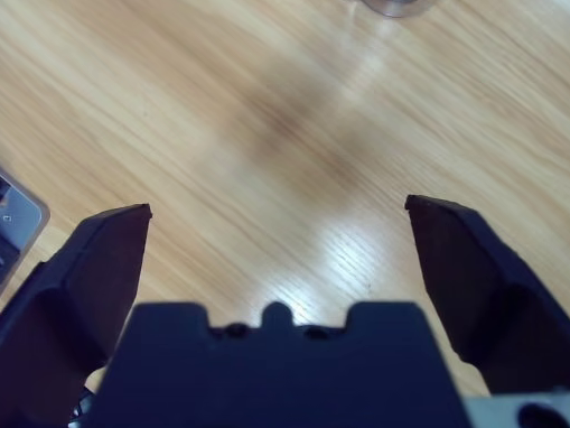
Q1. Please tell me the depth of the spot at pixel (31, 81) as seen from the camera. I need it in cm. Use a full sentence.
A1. Seen from the camera, the spot at pixel (31, 81) lies at a depth of 27.4 centimetres.

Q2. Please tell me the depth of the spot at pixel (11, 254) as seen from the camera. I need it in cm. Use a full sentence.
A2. Seen from the camera, the spot at pixel (11, 254) lies at a depth of 27.0 centimetres.

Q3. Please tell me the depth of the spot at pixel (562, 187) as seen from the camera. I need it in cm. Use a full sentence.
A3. Seen from the camera, the spot at pixel (562, 187) lies at a depth of 24.8 centimetres.

